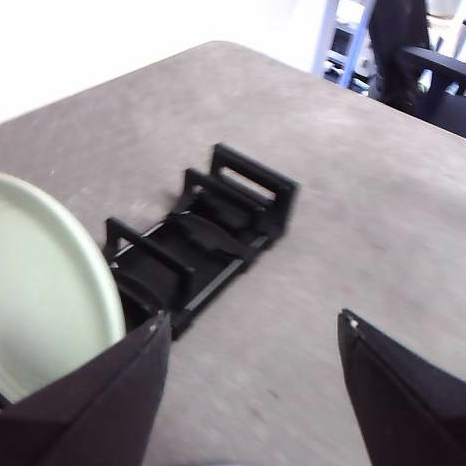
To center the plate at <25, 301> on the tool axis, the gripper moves 16.8 cm left and 9.2 cm down.
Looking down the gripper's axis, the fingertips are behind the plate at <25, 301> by 18.2 cm.
